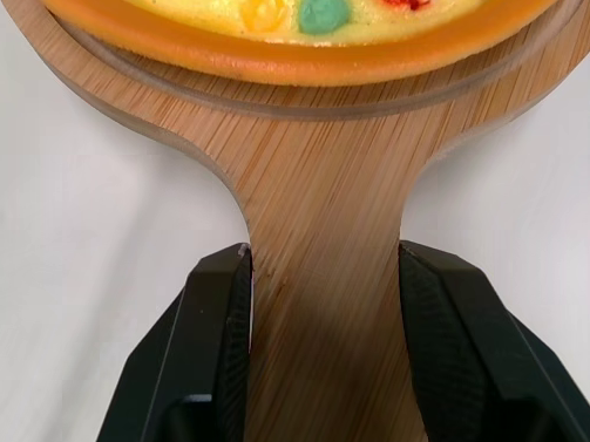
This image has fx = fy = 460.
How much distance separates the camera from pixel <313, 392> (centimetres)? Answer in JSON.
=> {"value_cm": 8.6}
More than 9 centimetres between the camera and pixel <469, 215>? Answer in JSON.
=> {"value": true}
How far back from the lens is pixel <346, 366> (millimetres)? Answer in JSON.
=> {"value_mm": 88}
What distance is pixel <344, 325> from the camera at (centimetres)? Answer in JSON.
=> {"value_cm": 9.0}
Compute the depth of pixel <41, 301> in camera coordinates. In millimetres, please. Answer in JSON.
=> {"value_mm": 130}
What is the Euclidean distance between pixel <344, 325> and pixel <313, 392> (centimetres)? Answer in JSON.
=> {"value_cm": 1.4}
